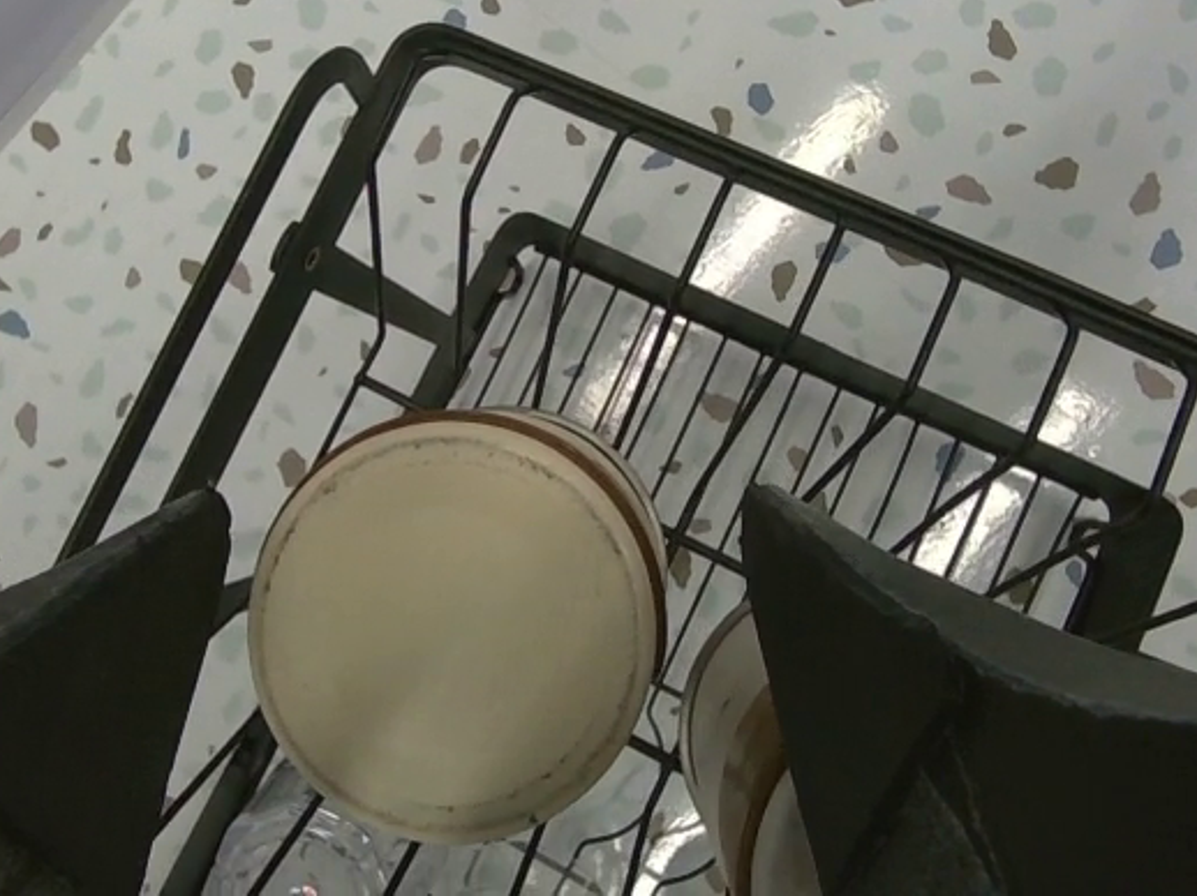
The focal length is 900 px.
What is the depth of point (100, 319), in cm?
46.1
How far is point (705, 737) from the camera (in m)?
0.169
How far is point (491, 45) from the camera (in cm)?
18.8
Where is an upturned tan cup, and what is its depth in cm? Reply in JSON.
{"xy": [456, 626], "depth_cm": 13.7}
